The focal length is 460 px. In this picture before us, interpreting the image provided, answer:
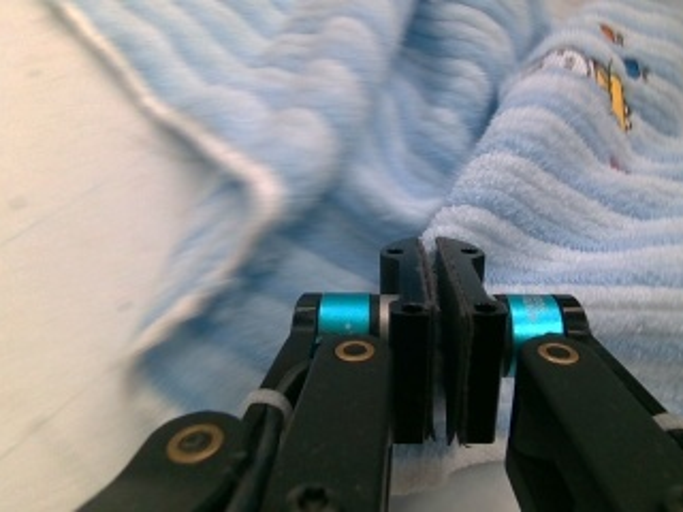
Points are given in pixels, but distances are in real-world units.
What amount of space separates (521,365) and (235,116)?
13.9 centimetres

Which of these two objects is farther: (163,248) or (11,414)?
(163,248)

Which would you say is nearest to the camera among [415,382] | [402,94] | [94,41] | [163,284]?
[415,382]

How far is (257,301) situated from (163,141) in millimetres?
79

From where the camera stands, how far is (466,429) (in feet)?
0.26

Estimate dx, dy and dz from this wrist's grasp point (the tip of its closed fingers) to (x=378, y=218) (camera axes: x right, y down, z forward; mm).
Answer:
(-8, -18, 24)

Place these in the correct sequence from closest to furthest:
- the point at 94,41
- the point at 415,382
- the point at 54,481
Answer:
the point at 415,382 < the point at 54,481 < the point at 94,41

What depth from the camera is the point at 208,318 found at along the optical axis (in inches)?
5.25

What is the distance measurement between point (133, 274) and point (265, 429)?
0.10m

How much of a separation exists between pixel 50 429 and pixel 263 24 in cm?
18.8

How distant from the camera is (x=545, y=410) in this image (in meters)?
0.06

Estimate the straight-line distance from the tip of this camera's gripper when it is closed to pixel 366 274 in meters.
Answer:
0.02

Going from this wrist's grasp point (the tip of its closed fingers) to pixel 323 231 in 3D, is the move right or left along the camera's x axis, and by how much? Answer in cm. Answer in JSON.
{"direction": "left", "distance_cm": 2.5}

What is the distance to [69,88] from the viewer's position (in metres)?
0.19

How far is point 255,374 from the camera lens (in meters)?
0.12

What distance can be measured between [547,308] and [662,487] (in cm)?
3.7

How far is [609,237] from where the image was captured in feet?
0.41

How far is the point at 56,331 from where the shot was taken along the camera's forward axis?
132 millimetres

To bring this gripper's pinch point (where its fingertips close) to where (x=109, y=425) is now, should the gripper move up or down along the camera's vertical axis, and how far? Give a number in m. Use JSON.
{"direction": "down", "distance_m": 0.034}

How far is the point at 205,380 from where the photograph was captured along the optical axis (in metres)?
0.12

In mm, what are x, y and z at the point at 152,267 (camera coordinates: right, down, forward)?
(-56, 4, 144)

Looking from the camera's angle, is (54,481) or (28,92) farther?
(28,92)

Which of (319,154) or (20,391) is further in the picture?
(319,154)

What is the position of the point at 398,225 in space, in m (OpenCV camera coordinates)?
(0.017, -0.009, 0.135)

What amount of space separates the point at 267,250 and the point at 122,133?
0.284 feet

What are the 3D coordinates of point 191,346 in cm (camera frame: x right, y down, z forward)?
(-4.0, 2.5, 12.9)

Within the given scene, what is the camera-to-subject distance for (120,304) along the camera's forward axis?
13.7cm
